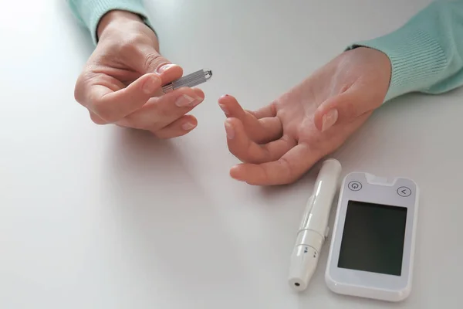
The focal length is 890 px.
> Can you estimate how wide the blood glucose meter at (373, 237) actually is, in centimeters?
6.0 centimeters
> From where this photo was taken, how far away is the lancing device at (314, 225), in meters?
0.653 meters
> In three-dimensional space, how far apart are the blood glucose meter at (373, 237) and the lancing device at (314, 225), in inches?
1.7 inches
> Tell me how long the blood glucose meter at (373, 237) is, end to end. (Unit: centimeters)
8.7 centimeters
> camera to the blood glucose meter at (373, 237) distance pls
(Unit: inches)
25.4 inches
